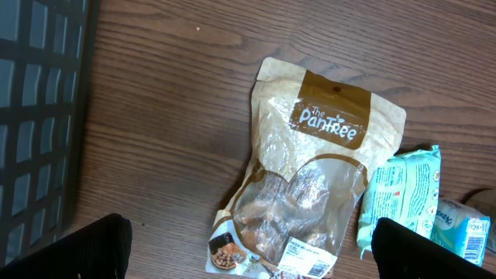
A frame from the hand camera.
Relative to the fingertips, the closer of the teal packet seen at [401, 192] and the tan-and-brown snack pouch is the tan-and-brown snack pouch.
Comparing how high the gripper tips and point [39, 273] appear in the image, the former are higher.
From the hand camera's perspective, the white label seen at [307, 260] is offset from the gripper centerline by 0.14 metres down.
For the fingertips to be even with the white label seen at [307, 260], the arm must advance 0.10 metres.
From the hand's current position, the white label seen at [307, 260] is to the right.
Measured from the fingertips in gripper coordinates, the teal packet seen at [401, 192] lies 0.16 metres right, 0.09 metres down and 0.13 metres forward.
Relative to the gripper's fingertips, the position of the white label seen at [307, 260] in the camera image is lower.
